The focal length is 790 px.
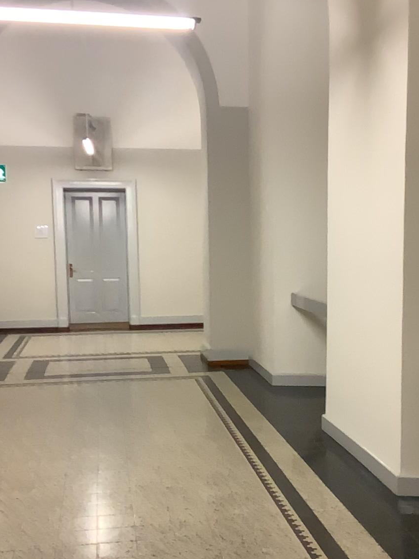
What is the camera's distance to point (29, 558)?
12.4 feet

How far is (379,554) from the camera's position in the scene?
12.2 feet

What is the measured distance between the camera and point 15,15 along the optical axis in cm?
500

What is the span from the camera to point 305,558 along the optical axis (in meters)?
3.72

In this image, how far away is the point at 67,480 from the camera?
4926 mm

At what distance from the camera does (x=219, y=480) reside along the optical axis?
4.89 meters
